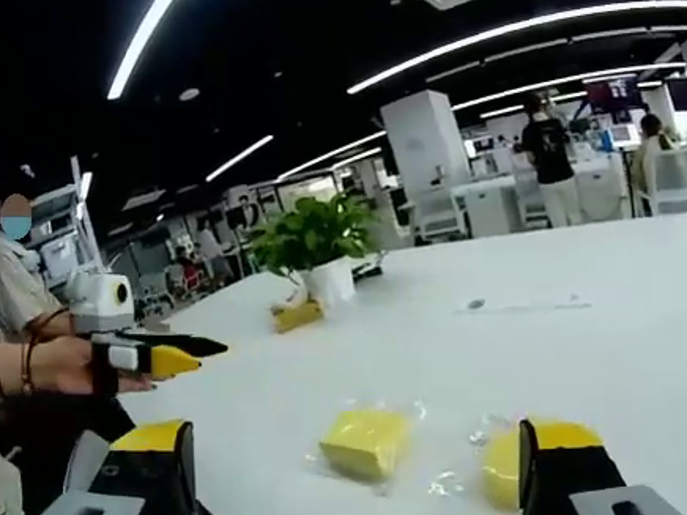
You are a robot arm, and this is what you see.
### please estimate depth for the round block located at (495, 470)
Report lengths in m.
roughly 0.225 metres

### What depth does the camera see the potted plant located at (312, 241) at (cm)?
roughly 85.2 centimetres

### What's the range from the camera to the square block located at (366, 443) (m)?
roughly 0.321 metres

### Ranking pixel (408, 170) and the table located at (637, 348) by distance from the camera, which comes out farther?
pixel (408, 170)

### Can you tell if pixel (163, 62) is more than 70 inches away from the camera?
yep

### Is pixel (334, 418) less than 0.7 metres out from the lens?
yep

